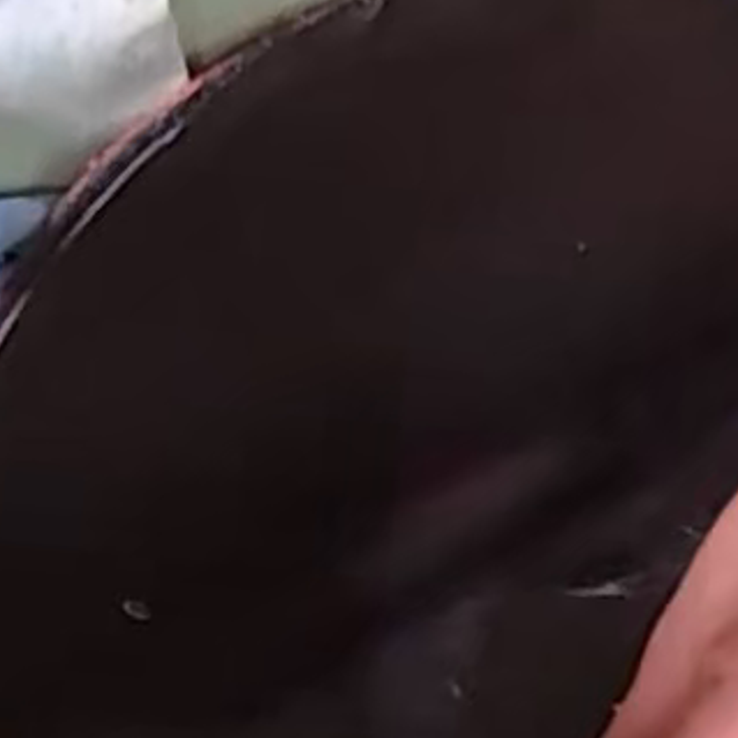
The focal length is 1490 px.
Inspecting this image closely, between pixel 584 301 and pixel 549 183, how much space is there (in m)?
0.025

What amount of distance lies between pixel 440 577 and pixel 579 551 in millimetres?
25

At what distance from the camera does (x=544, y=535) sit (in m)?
0.244

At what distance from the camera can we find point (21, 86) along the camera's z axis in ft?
0.525

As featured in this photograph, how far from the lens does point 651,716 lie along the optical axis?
201 mm

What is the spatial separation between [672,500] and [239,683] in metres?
0.079

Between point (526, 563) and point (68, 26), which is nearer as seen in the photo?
point (68, 26)

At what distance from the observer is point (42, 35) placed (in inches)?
6.19

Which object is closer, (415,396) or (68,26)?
(68,26)

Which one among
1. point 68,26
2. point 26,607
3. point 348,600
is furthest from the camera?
point 348,600

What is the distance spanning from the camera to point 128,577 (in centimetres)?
21.5

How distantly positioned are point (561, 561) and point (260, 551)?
0.054 metres

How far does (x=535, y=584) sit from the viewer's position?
0.809ft

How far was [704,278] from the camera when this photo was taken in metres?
0.226

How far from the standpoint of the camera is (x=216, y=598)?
8.77 inches

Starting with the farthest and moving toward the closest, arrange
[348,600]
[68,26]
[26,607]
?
[348,600] > [26,607] > [68,26]

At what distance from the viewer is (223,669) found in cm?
22.7

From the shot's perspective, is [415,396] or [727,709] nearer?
[727,709]

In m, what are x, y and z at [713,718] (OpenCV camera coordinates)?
(0.041, 0.042, 0.177)

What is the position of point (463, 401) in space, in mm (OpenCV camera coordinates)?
(14, 5, 222)

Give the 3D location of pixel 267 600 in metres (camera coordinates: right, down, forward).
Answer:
(-0.016, 0.036, 0.226)

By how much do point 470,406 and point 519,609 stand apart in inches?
1.67

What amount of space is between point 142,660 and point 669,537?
0.303ft
